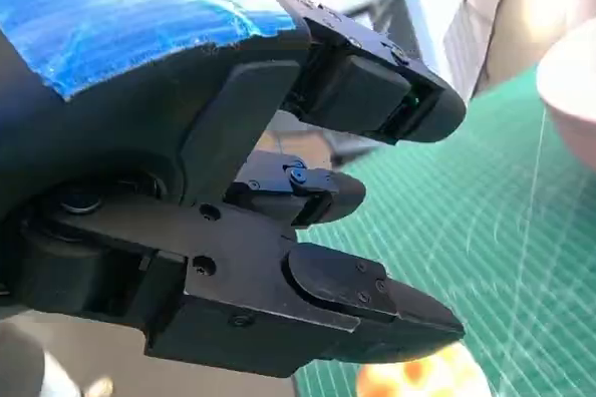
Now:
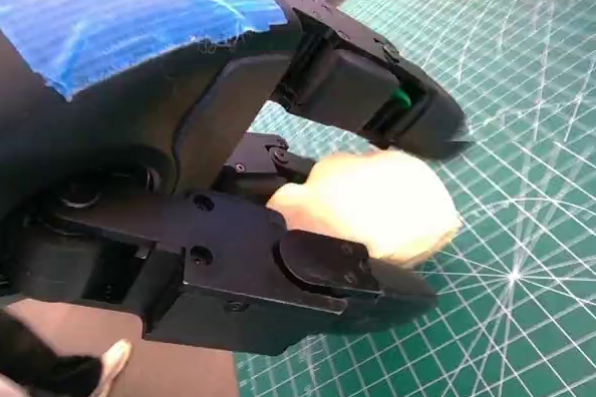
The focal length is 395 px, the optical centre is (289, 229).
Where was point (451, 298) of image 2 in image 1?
out of view
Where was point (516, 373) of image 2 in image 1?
out of view
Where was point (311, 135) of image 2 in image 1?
hidden
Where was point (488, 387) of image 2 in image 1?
out of view
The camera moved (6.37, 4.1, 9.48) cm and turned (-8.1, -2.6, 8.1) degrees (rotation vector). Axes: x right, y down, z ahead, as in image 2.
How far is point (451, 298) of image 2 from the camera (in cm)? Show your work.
In image 1: out of view, so can't triangulate
Depth by eye: about 14.9 cm
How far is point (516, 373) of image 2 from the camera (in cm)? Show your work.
In image 1: out of view, so can't triangulate
Depth by eye: about 12.2 cm
